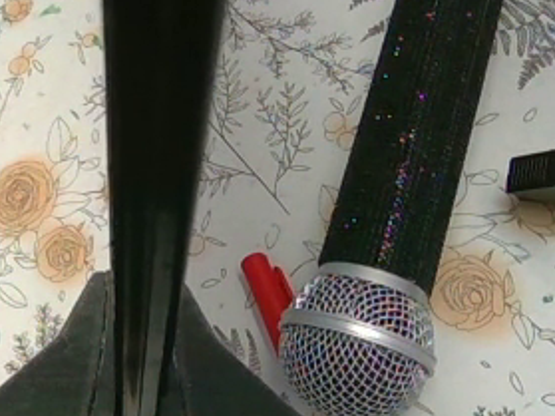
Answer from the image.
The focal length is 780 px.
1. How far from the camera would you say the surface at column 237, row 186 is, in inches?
It's about 13.1 inches away.
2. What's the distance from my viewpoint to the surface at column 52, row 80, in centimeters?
I'd say 38.6 centimeters.
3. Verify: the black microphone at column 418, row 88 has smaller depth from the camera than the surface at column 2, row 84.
yes
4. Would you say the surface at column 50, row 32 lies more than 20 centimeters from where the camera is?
yes
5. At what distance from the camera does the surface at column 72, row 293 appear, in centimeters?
The camera is 33.6 centimeters from the surface at column 72, row 293.
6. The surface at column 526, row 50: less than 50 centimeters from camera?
yes
